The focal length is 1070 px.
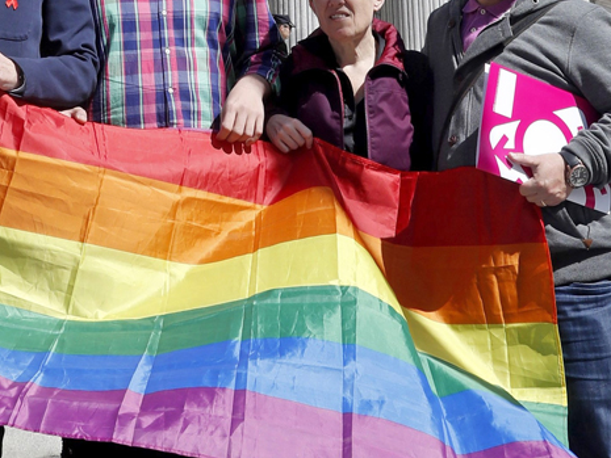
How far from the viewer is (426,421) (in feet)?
9.29

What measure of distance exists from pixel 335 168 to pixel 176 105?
55cm

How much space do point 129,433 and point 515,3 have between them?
1.65m

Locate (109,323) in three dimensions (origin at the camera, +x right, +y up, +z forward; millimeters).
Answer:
(-560, -272, 3016)

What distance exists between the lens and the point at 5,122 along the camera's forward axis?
3.12 m

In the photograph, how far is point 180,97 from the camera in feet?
11.0

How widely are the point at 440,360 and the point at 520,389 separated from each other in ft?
0.73

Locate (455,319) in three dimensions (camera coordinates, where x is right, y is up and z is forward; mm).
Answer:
(418, -257, 3144)

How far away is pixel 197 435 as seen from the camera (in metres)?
2.67

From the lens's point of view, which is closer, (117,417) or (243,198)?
(117,417)

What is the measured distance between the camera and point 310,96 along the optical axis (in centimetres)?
334

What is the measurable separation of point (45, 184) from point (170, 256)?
1.44ft

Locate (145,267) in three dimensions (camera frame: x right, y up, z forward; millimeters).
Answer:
(-482, -115, 3176)

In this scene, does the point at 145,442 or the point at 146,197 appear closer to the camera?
the point at 145,442

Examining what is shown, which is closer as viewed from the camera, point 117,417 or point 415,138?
point 117,417

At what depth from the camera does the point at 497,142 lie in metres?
3.02

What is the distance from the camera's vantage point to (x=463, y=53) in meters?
3.21

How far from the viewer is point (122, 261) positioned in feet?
10.4

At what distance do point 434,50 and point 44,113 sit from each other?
122cm

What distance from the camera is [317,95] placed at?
333cm

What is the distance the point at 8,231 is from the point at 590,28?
1.77 meters
